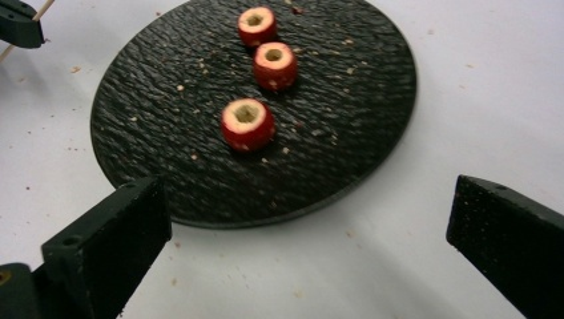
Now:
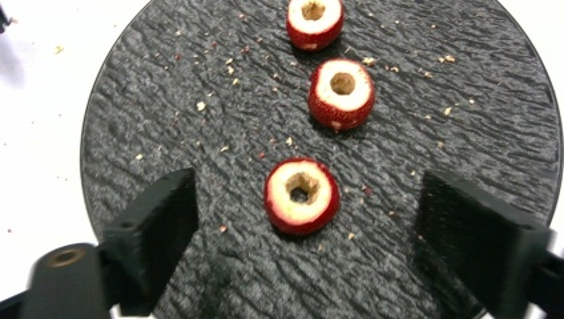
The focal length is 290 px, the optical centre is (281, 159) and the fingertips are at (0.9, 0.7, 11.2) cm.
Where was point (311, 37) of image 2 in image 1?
[255, 36]
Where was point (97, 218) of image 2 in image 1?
[102, 155]
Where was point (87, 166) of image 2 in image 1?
[95, 124]
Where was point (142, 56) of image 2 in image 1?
[139, 60]
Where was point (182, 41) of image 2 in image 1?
[168, 50]
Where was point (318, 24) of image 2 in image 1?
[258, 27]
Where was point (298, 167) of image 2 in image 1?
[243, 101]
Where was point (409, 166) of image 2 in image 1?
[326, 106]
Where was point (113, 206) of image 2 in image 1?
[113, 148]
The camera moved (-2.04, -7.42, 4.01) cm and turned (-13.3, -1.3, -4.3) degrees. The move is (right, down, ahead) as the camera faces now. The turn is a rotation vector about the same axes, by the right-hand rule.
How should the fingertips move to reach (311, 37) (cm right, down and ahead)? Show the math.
In image 1: (255, 36)
Lens distortion: small
Corrected for the turn = (255, 36) rotated by (13.3, 1.3, 4.3) degrees = (272, -55)
Parallax in y = -55 - 37 = -92 px
Pixels from centre = -55 - 159 = -214 px
Depth = (focal length * move down - pixels from centre * move ahead) / parallax = (290 * (-7.42) - (-214) * 4.01) / (-92) = (-2151.8 - (-858.14)) / (-92) = -1293.66 / (-92) = 14.1 cm
Right of the camera = (x - centre x) * depth / focal length = (311 - 281) * 14.1 / 290 = 1.5 cm
Down from the camera = (y - centre y) * depth / focal length = (37 - 159) * 14.1 / 290 = -5.9 cm
From the fingertips = (right, down, depth) - fingertips = (1.5, -5.9, 14.1) - (0.9, 0.7, 11.2) = (0.6, -6.6, 2.9) cm
Is that point where the fingertips would close? no
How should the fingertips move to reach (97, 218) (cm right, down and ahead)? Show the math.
In image 1: (102, 155)
Lens distortion: small
Corrected for the turn = (102, 155) rotated by (13.3, 1.3, 4.3) degrees = (108, 73)
Parallax in y = 73 - 218 = -145 px
Pixels from centre = 73 - 159 = -86 px
Depth = (focal length * move down - pixels from centre * move ahead) / parallax = (290 * (-7.42) - (-86) * 4.01) / (-145) = (-2151.8 - (-344.86)) / (-145) = -1806.94 / (-145) = 12.5 cm
Right of the camera = (x - centre x) * depth / focal length = (97 - 281) * 12.5 / 290 = -7.9 cm
Down from the camera = (y - centre y) * depth / focal length = (218 - 159) * 12.5 / 290 = 2.5 cm
From the fingertips = (right, down, depth) - fingertips = (-7.9, 2.5, 12.5) - (0.9, 0.7, 11.2) = (-8.8, 1.8, 1.3) cm
Is that point where the fingertips would close? no
